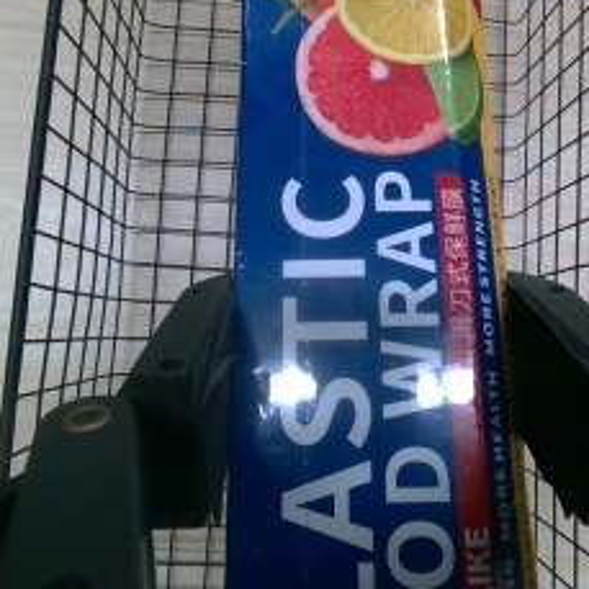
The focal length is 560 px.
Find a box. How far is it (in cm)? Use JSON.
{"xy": [376, 495], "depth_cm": 7.1}
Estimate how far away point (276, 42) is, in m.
0.086
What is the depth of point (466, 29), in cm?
8.8
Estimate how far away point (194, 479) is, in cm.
6.9
